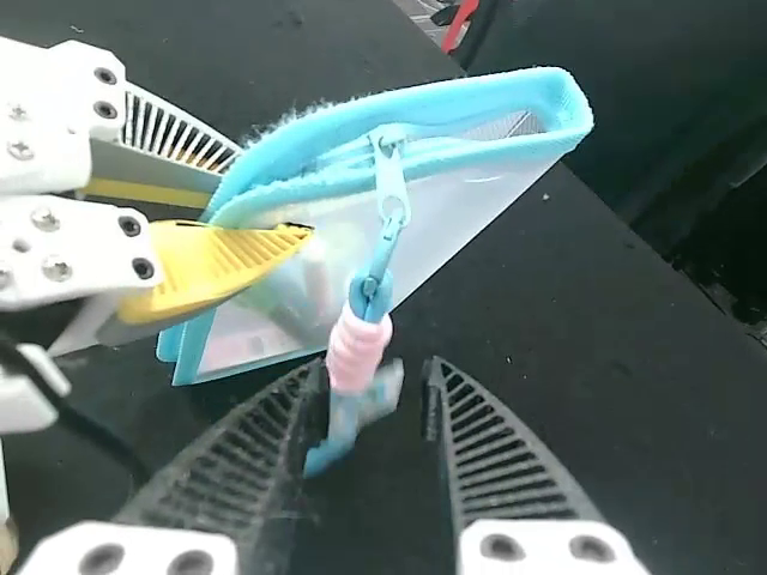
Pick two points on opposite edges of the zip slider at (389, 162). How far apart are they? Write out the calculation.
True span ≈ 2.5 cm
Endpoints: (387, 127), (393, 216)
Span in the image = √((393 - 387)² + (216 - 127)²) = 89 px
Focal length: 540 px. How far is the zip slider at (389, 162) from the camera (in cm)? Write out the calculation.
Distance = focal length · true span / span in the image = 540 · 2.5 / 89 = 15.2 cm
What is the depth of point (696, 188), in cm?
87.9
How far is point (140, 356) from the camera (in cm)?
29.9
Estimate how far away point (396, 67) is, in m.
0.52
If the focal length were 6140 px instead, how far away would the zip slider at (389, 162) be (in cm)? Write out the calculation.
Distance = focal length · true span / span in the image = 6140 · 2.5 / 89 = 172.5 cm
